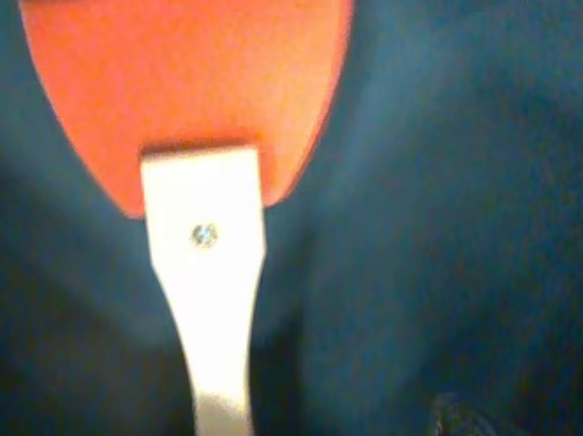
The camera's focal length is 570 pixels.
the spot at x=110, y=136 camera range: 6.7 inches
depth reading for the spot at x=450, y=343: 7.9 inches
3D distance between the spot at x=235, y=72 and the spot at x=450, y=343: 4.5 inches
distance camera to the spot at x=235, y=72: 6.9 inches
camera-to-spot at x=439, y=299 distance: 8.0 inches
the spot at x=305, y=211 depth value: 7.7 inches
